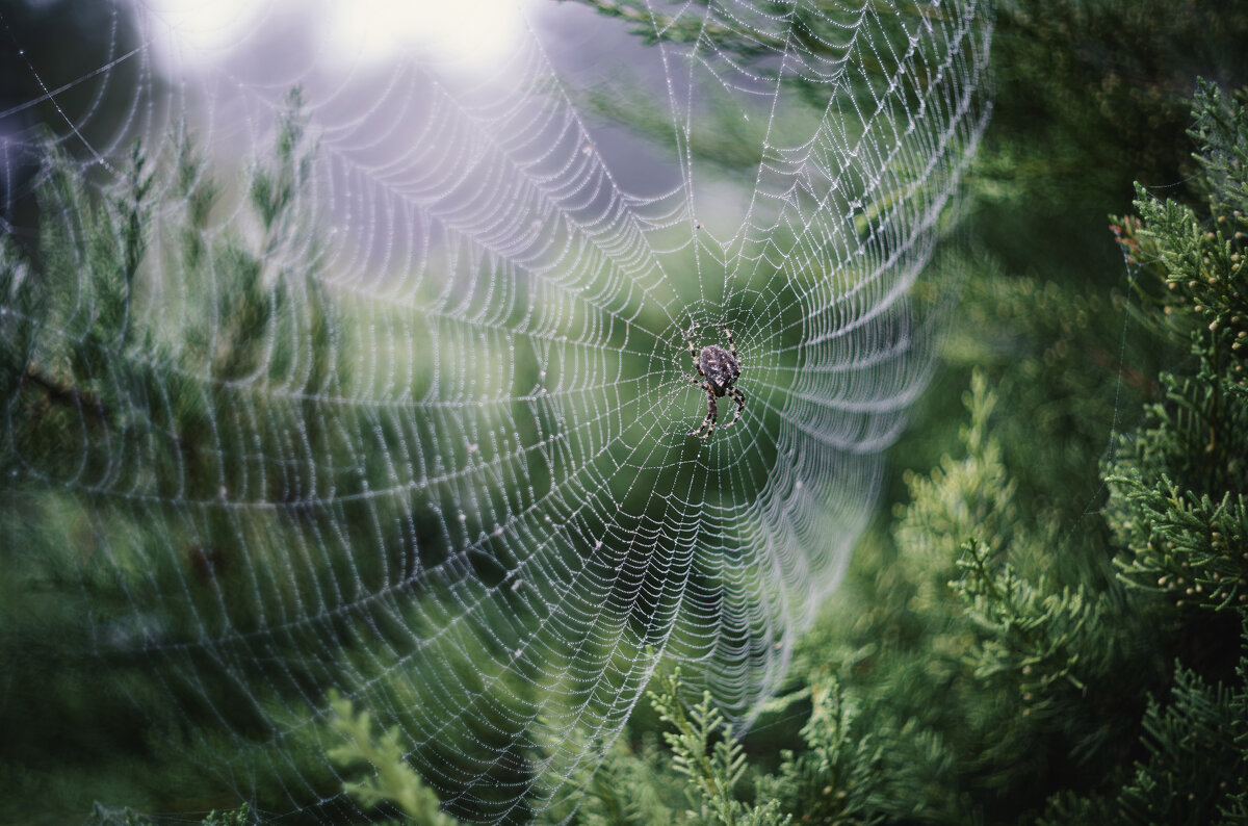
The spider has a width of 0.6 in.
From where the picture was taken, the spider is about 8.5 in away.
